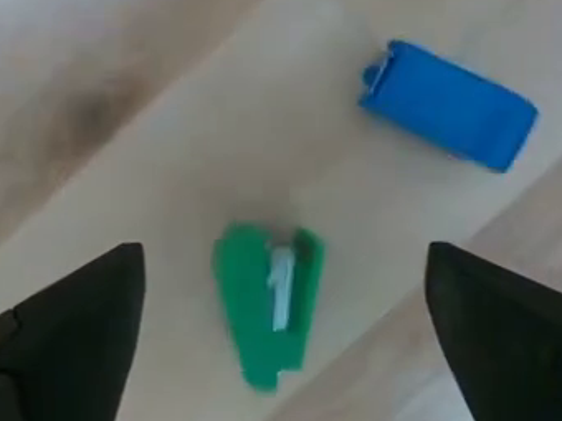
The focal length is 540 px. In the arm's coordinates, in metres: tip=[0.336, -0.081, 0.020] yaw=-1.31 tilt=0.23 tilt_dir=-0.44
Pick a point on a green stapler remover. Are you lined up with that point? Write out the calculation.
Green stapler remover: pixel (268, 302)
Where the gripper would land: (268, 235)
Gap right in the image: about -0.002 m
Gap up in the image: about -0.015 m
Image right, in the arm's axes = (cos(yaw), sin(yaw)) = (cos(-1.31), sin(-1.31)) = (0.258, -0.966)
Image up, in the arm's axes = (-sin(yaw), cos(yaw)) = (0.966, 0.258)
Move = gap right * image right + gap up * image up = -0.002 * (0.258, -0.966) + (-0.015) * (0.966, 0.258) = (-0.015, -0.002) m
Target = tip + move = (0.336, -0.081) + (-0.015, -0.002) = (0.321, -0.083) m
Distance to move = sqrt((-0.015)^2 + (-0.002)^2) = 0.015 m
Lined up (within 0.02 m)? 0.015 < 0.02, so yes
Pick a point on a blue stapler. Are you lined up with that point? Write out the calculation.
Blue stapler: pixel (450, 104)
Where the gripper would land: (268, 235)
Gap right in the image: about 0.040 m
Gap up in the image: about 0.032 m
Image right, in the arm's axes = (cos(yaw), sin(yaw)) = (cos(-1.31), sin(-1.31)) = (0.258, -0.966)
Image up, in the arm's axes = (-sin(yaw), cos(yaw)) = (0.966, 0.258)
Move = gap right * image right + gap up * image up = 0.040 * (0.258, -0.966) + 0.032 * (0.966, 0.258) = (0.041, -0.030) m
Target = tip + move = (0.336, -0.081) + (0.041, -0.030) = (0.377, -0.111) m
Distance to move = sqrt(0.041^2 + (-0.030)^2) = 0.051 m
Lined up (within 0.02 m)? 0.051 >= 0.02, so no
